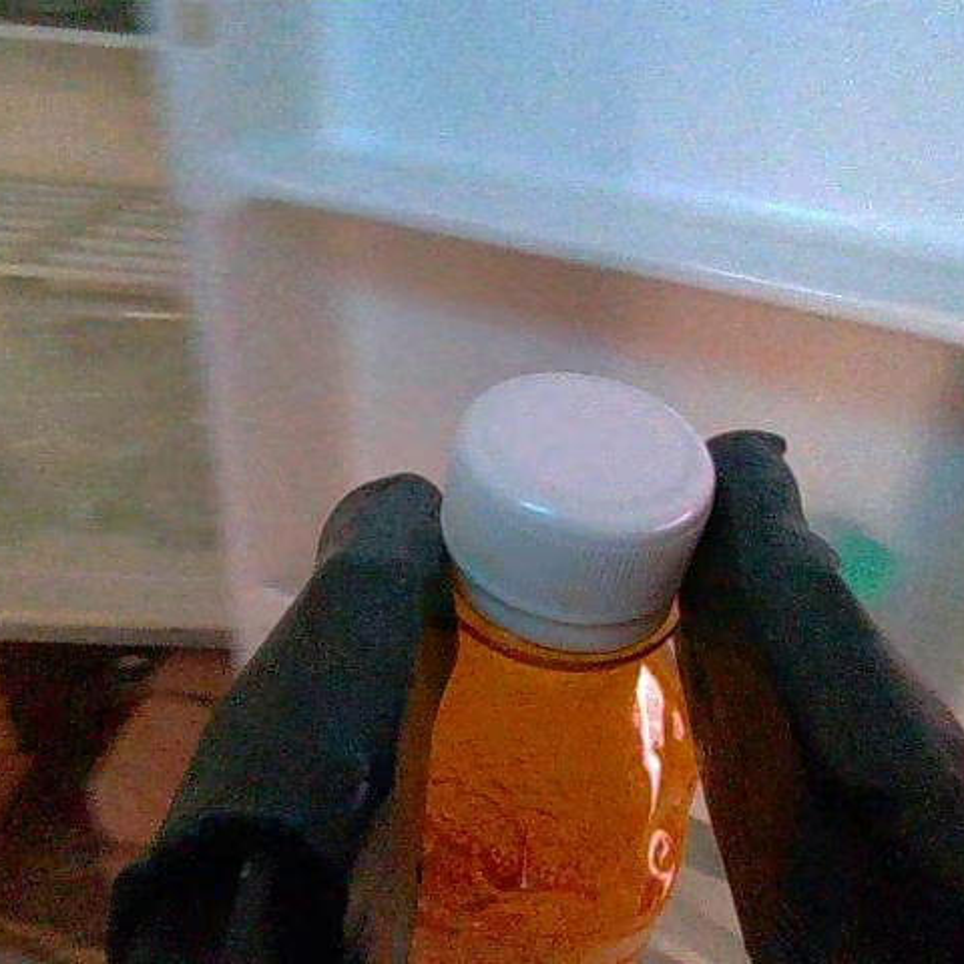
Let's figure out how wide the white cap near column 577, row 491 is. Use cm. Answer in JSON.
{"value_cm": 2.5}
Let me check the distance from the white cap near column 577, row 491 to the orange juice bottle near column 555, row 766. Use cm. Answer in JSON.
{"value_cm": 3.8}
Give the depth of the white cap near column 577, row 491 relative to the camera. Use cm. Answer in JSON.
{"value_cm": 7.8}
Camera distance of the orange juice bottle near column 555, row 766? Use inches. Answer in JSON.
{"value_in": 3.8}
